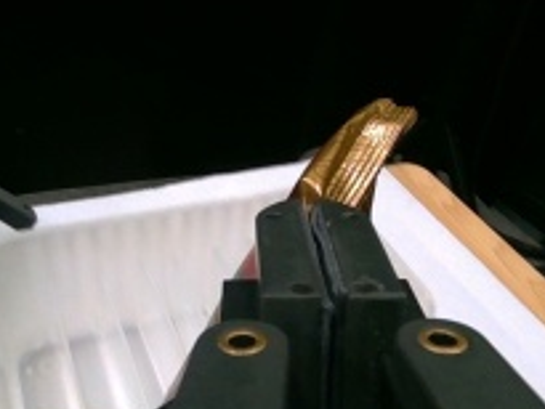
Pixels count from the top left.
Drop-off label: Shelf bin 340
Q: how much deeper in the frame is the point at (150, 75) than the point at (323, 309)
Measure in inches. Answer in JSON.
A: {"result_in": 46.9}
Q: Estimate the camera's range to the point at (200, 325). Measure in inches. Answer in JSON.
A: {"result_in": 16.1}
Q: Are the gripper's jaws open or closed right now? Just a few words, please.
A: Closed, or nearly so
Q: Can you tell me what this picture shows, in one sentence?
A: A black gripper is in front of a shiny gold, crinkled wrapper over a white plastic container, with a strip of light wood to the right and a dark background.
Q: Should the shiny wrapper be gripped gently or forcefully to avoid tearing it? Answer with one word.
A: Gently
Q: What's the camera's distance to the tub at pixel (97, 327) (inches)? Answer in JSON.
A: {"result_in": 15.2}
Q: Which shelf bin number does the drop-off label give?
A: The label gives shelf bin 340.
